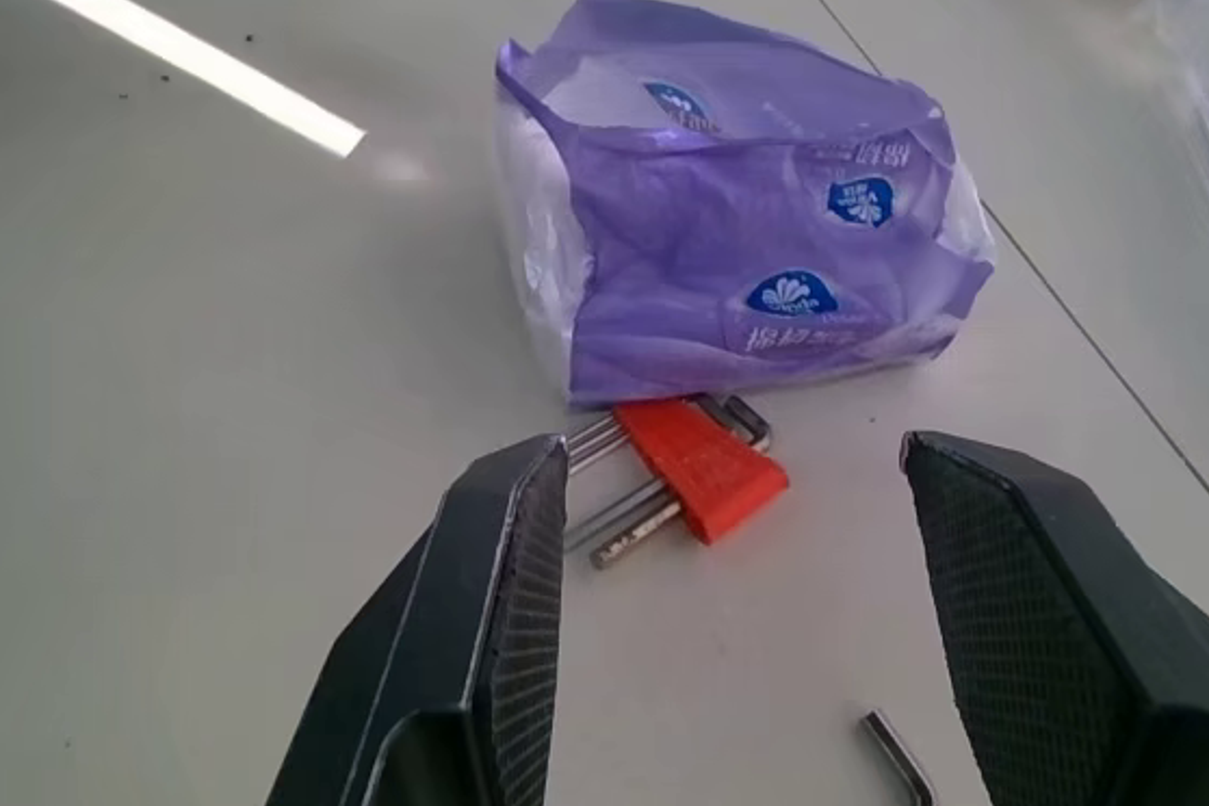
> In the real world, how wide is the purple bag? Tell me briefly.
About 133 mm.
